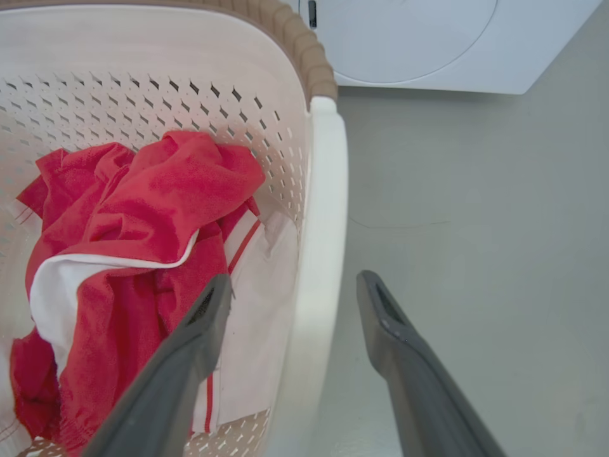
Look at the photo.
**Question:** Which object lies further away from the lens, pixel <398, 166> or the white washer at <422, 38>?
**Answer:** pixel <398, 166>

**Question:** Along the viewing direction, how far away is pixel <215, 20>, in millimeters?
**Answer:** 129 millimeters

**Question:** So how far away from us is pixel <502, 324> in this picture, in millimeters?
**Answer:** 223 millimeters

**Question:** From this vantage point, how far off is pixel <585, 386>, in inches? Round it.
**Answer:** 8 inches

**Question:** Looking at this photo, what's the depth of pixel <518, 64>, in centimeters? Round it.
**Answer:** 24 centimeters

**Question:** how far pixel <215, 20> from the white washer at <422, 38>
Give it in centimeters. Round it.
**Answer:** 16 centimeters

